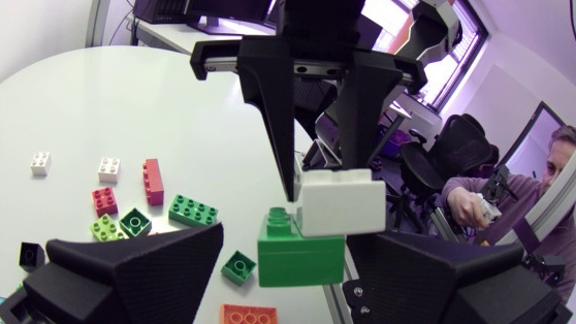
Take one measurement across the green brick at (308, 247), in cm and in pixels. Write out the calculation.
Physical size ≈ 3.1 cm
Edge pixels: (257, 247), (344, 247)
Size in the image = 344 − 257 = 87 px
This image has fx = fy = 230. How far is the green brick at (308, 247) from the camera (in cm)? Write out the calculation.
Distance from the camera = focal length × physical size / size in the image = 230 × 3.1 / 87 = 8.2 cm
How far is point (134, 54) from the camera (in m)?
0.597
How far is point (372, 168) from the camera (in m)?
2.254
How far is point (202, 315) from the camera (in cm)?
21.5
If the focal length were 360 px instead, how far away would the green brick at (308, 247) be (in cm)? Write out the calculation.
Distance from the camera = focal length × physical size / size in the image = 360 × 3.1 / 87 = 12.8 cm
